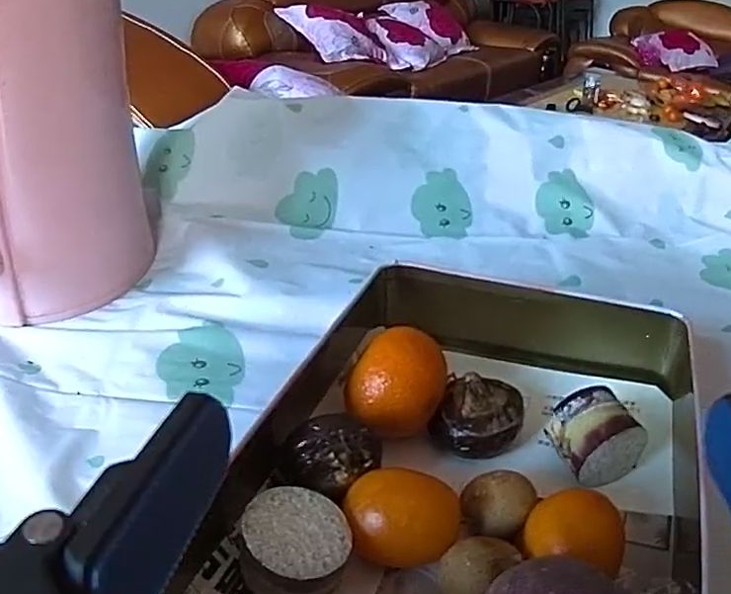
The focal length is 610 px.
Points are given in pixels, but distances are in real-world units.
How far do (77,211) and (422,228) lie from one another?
0.763 feet

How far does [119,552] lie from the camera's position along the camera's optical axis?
0.08m

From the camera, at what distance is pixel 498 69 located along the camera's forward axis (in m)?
2.90

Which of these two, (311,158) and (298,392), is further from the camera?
(311,158)

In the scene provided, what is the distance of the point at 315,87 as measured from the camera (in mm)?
1458

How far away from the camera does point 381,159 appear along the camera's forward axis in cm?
44.2

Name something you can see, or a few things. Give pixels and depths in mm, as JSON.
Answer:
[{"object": "tall pink kettle", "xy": [19, 128], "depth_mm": 274}, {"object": "pink tin tray", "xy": [542, 306], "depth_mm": 276}]

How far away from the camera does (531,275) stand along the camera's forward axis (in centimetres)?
37.1

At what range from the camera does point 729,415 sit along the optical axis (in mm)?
94

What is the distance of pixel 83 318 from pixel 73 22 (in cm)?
16.5

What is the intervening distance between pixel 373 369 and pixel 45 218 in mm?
208

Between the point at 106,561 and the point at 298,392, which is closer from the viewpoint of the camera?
the point at 106,561

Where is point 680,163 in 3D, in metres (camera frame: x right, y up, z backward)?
(0.252, 0.105, -0.431)

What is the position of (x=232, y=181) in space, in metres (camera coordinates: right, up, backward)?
(-0.100, 0.083, -0.436)

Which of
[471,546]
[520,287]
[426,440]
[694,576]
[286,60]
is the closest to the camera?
[694,576]

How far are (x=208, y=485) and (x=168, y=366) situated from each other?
0.649 feet

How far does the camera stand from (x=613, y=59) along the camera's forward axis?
3163mm

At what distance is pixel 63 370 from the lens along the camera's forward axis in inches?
11.30
